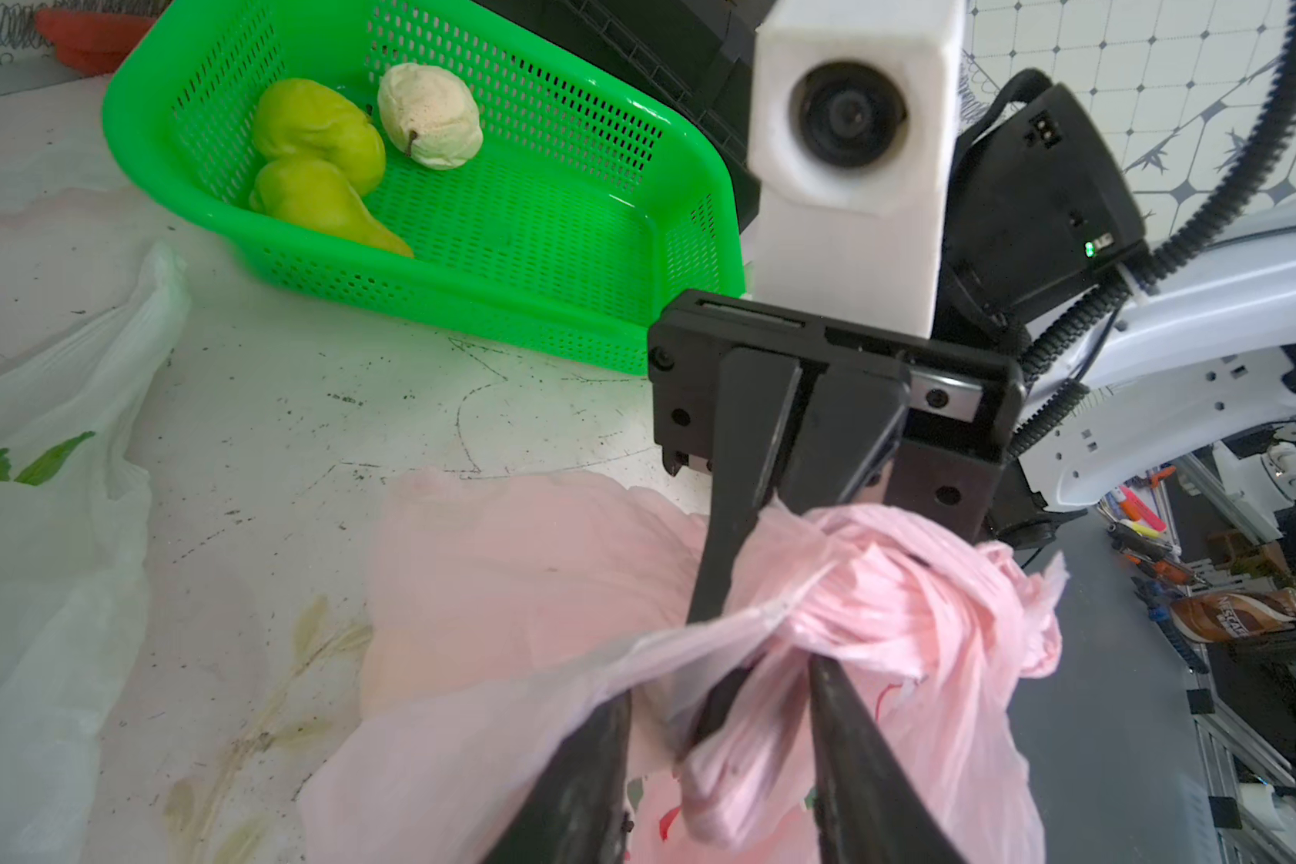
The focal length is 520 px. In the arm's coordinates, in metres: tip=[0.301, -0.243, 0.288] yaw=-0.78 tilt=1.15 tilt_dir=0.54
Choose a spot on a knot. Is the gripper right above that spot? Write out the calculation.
Knot: at (895, 603)
Going straight down, the gripper lands at: (721, 682)
Offset right in the picture ≈ 0.023 m
Offset up in the picture ≈ 0.010 m
Picture right, in the arm's axes = (cos(yaw), sin(yaw)) = (cos(-0.78), sin(-0.78)) = (0.711, -0.703)
Picture up, in the arm's axes = (-sin(yaw), cos(yaw)) = (0.703, 0.711)
Move = offset right × picture right + offset up × picture up = 0.023 × (0.711, -0.703) + 0.010 × (0.703, 0.711) = (0.023, -0.009) m
New position = tip + move = (0.301, -0.243) + (0.023, -0.009) = (0.324, -0.252) m
Distance to move = √(0.023² + (-0.009)²) = 0.025 m
Lined up (within 0.02 m)? 0.025 ≥ 0.02, so no
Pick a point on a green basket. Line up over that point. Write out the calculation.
Green basket: at (504, 303)
Going straight down, the gripper lands at: (721, 682)
Offset right in the picture ≈ -0.055 m
Offset up in the picture ≈ 0.210 m
Picture right, in the arm's axes = (cos(yaw), sin(yaw)) = (cos(-0.78), sin(-0.78)) = (0.711, -0.703)
Picture up, in the arm's axes = (-sin(yaw), cos(yaw)) = (0.703, 0.711)
Move = offset right × picture right + offset up × picture up = -0.055 × (0.711, -0.703) + 0.210 × (0.703, 0.711) = (0.109, 0.188) m
New position = tip + move = (0.301, -0.243) + (0.109, 0.188) = (0.410, -0.055) m
Distance to move = √(0.109² + 0.188²) = 0.217 m
Lined up before moving (within 0.02 m)? 0.217 ≥ 0.02, so no
